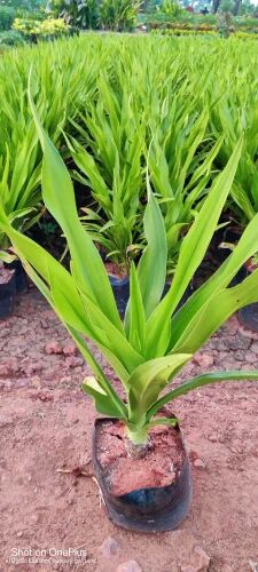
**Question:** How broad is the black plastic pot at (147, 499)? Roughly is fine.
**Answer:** 16 centimeters

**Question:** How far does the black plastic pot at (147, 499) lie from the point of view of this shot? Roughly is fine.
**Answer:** 137 centimeters

